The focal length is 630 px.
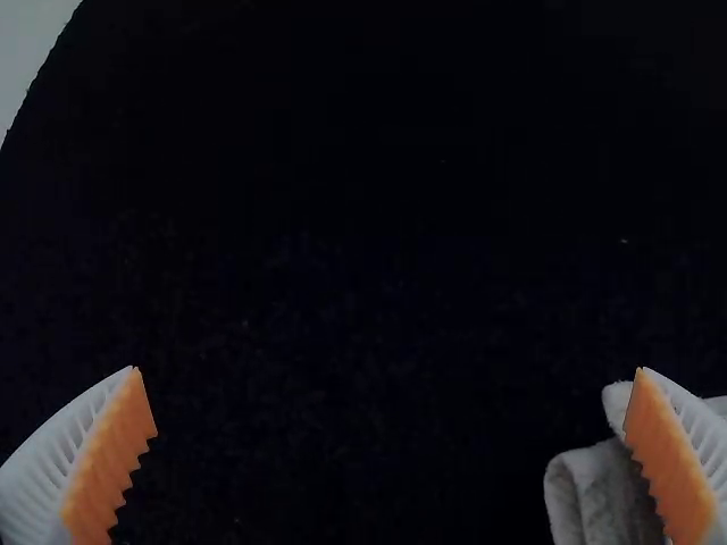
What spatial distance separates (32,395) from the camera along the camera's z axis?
201 millimetres

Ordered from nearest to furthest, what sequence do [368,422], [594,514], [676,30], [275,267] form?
[594,514]
[368,422]
[275,267]
[676,30]

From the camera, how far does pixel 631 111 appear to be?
1.114 feet

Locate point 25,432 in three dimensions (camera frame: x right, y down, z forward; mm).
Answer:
(-142, 57, 192)

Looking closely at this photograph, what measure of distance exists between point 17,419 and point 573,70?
0.354 metres

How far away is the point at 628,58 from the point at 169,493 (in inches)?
14.78

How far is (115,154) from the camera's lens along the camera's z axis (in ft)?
0.895

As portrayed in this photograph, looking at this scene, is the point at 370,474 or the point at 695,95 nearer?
the point at 370,474

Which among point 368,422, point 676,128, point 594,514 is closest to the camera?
point 594,514

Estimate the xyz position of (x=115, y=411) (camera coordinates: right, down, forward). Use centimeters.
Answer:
(-5.0, 2.3, 9.9)

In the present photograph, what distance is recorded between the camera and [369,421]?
0.218 m

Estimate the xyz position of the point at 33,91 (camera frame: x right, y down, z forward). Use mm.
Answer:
(-218, -116, 297)

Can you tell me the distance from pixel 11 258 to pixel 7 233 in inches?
0.66

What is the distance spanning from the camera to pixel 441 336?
0.788 feet

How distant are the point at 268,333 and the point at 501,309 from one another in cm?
9.3

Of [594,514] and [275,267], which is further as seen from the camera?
[275,267]

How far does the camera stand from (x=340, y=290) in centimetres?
24.6

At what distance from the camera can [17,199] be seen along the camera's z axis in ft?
0.827

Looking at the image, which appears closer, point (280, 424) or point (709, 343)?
point (280, 424)

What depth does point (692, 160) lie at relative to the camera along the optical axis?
1.063 ft

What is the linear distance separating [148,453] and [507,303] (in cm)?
15.3

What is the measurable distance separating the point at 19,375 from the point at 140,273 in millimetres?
70

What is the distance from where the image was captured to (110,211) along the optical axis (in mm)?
254
